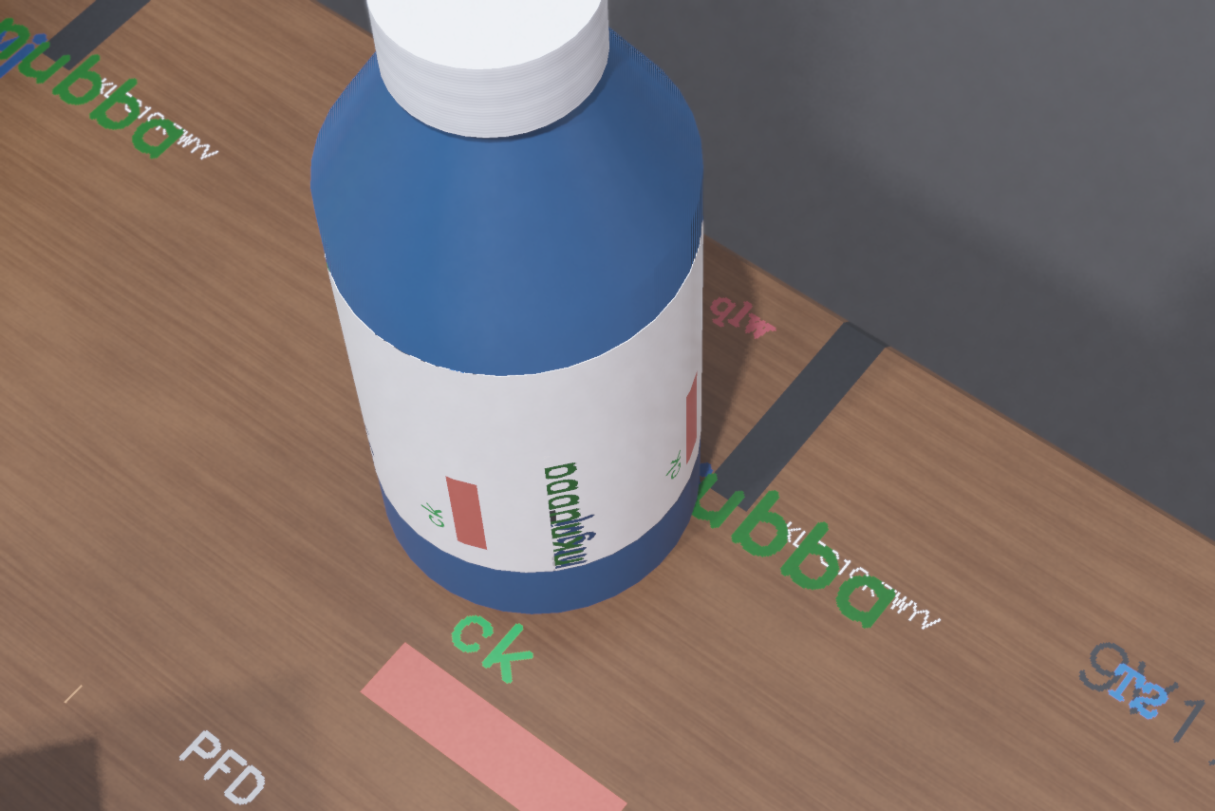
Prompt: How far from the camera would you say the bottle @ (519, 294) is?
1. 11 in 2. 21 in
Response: 1. 11 in

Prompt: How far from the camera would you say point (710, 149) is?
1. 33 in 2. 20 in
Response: 1. 33 in

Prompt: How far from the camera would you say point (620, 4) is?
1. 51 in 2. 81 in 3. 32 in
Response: 3. 32 in

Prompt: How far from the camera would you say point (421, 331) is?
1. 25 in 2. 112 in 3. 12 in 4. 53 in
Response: 3. 12 in

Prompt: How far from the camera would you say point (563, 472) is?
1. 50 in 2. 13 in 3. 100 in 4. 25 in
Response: 2. 13 in

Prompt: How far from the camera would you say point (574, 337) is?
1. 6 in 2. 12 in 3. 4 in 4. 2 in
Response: 2. 12 in

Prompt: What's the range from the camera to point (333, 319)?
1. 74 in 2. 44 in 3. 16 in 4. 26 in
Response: 3. 16 in

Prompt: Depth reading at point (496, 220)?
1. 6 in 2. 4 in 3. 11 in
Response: 3. 11 in

